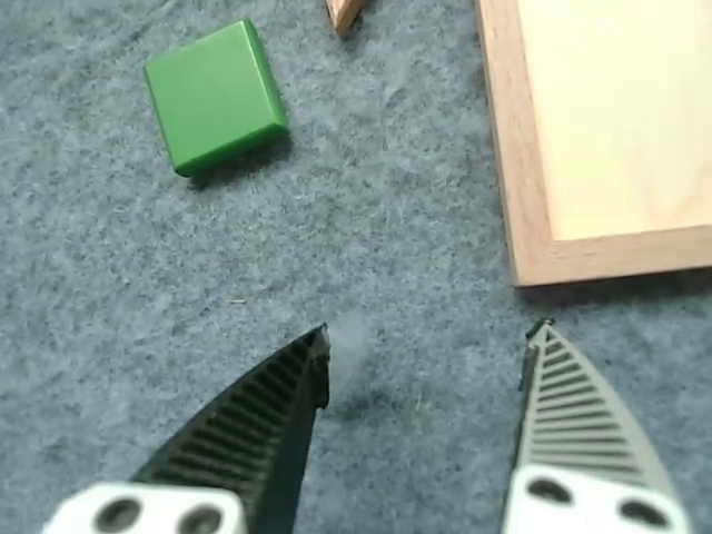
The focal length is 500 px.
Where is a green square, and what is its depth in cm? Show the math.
Position in the image: (215, 97)
Opposite edges: (159, 123), (272, 76)
Apparent size = √((272 - 159)² + (123 - 76)²) = 122 px
True size ≈ 3.5 cm
Distance = focal length × true size / apparent size = 500 × 3.5 / 122 = 14.3 cm
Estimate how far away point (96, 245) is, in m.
0.16
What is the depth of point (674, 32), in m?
0.13
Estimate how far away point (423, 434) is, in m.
0.13
